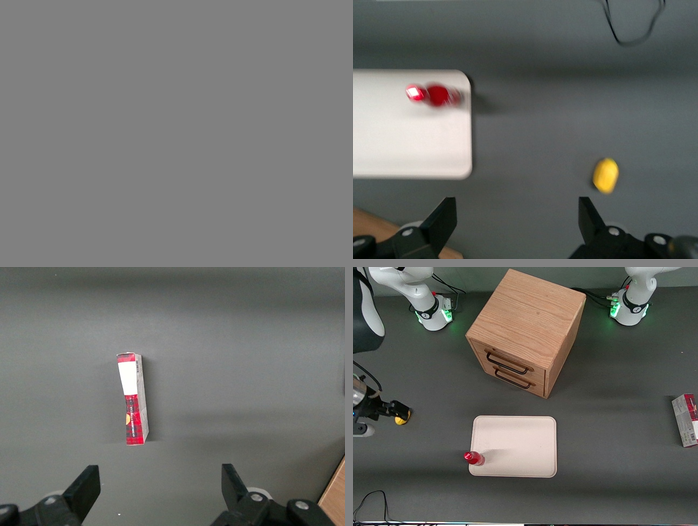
**Question:** Between the tray near (406, 141) and the bottle near (434, 95), which is at greater depth? Answer in a sentence.
**Answer:** Between the tray near (406, 141) and the bottle near (434, 95), the greater distance from the camera belongs to the tray.

**Question:** please estimate depth for the surface at (465, 125)
Measure in inches. Answer in a sentence.
**Answer:** The range from the camera to the surface at (465, 125) is 20.5 in.

**Question:** Please tell me the depth of the surface at (455, 239) as seen from the camera. Measure in inches. Answer in a sentence.
**Answer:** Judging by eye, the surface at (455, 239) is 21.7 in from the camera.

**Question:** What distance separates the surface at (361, 157) from the camera? Measure in inches. Answer in a sentence.
**Answer:** The distance from the camera to the surface at (361, 157) is 20.6 in.

